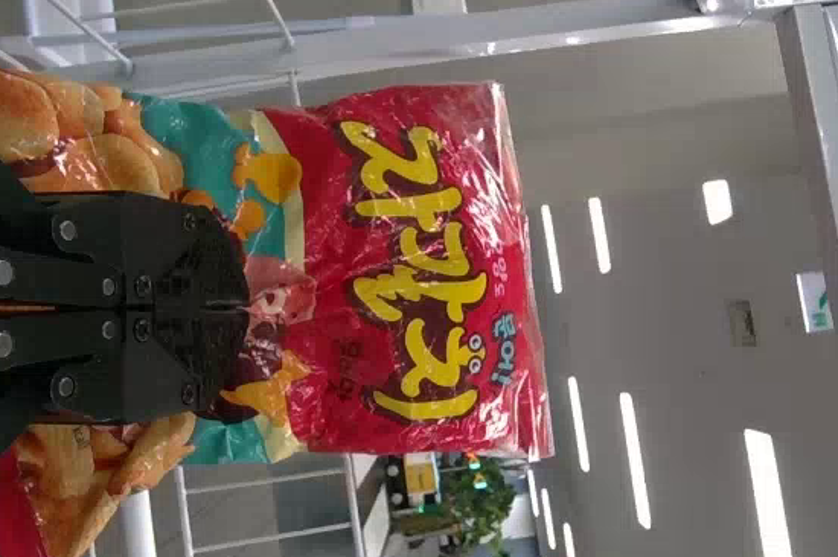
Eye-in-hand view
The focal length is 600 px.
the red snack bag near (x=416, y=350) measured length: 15 centimetres
